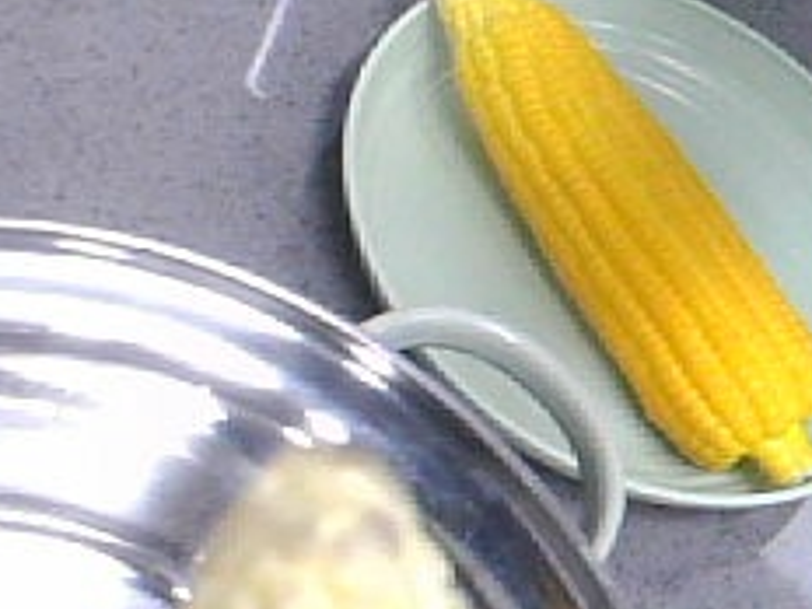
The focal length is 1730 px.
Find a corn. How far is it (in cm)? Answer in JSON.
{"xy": [729, 369], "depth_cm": 48.3}
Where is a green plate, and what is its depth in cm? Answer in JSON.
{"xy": [806, 183], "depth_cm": 56.9}
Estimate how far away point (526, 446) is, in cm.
47.8
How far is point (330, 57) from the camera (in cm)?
55.6
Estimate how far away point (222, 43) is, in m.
0.545
